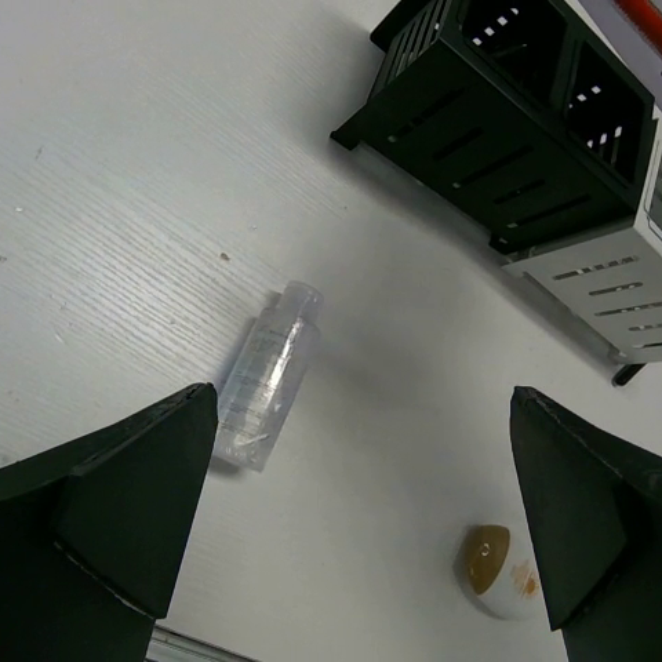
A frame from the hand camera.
- Tell me the sideways offset of the black organizer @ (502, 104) relative to the end effector.
- 7.7 centimetres right.
- In this wrist-cam shot, is the bottle right of the fingers?
- No.
- Given the gripper's current pointing direction, how far ahead of the fingertips is the bottle?
- Roughly 8.8 centimetres.
- Advance the TCP 10 centimetres along its approach direction: would it remain short of the black organizer?
- Yes.
